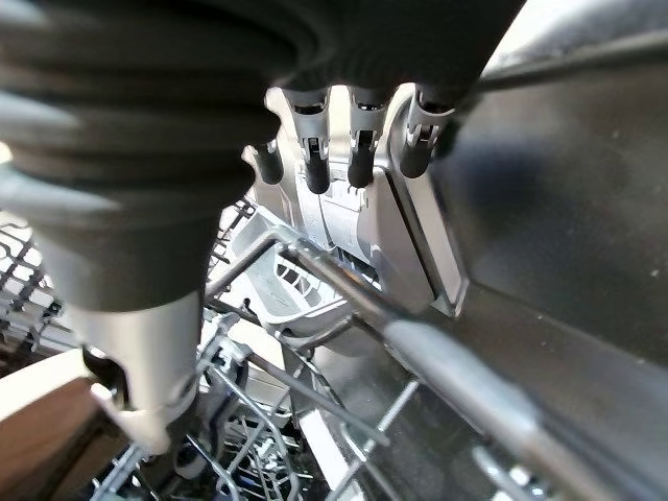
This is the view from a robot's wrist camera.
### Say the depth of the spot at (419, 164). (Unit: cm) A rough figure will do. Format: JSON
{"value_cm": 17}

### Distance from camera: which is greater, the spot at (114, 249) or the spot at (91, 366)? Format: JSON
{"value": "spot at (91, 366)"}

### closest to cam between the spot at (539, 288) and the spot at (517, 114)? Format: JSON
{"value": "spot at (517, 114)"}

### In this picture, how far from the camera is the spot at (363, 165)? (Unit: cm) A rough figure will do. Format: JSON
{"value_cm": 18}

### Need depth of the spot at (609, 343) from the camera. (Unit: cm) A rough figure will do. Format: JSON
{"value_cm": 17}

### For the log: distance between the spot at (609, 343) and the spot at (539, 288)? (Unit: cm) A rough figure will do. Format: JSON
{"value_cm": 4}

